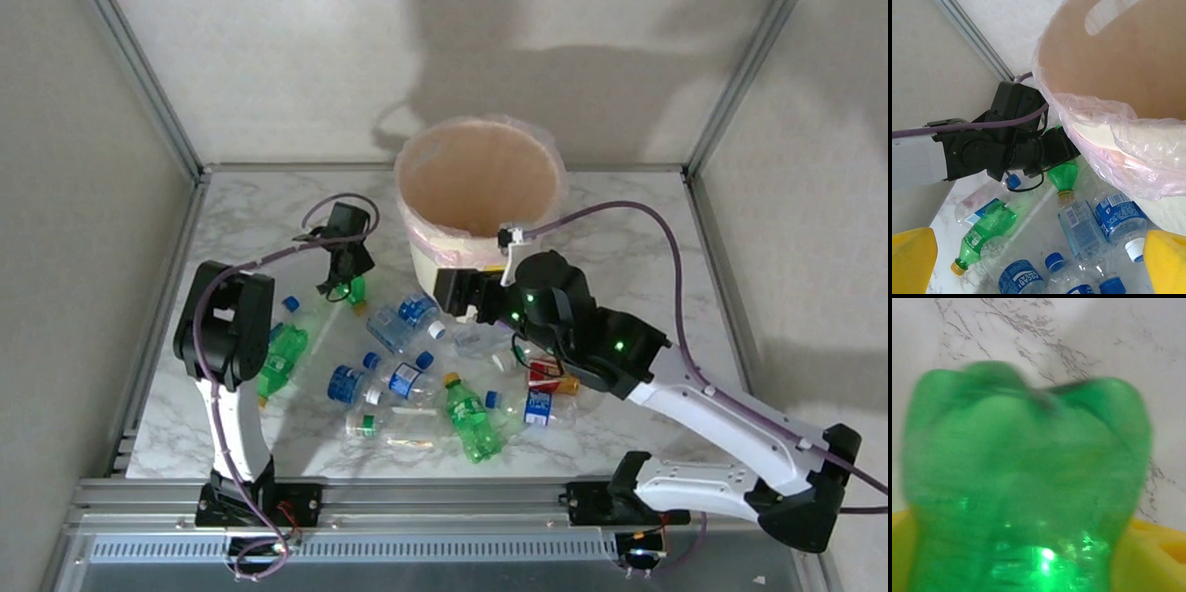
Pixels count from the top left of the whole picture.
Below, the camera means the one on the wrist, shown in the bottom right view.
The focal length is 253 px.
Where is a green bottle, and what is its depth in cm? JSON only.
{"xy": [1021, 486], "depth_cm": 8.5}
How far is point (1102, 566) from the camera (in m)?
0.08
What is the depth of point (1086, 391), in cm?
11.6
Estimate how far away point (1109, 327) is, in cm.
12.0
